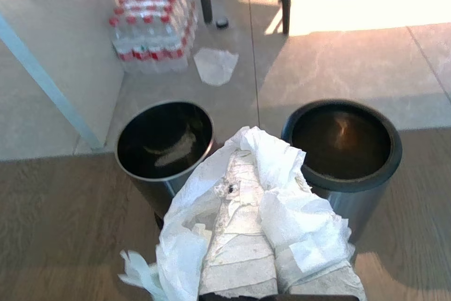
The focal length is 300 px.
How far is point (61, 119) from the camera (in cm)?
106.5
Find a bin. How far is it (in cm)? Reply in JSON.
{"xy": [347, 137], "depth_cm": 60.2}
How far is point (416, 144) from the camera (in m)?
0.869
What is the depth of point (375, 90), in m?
0.998
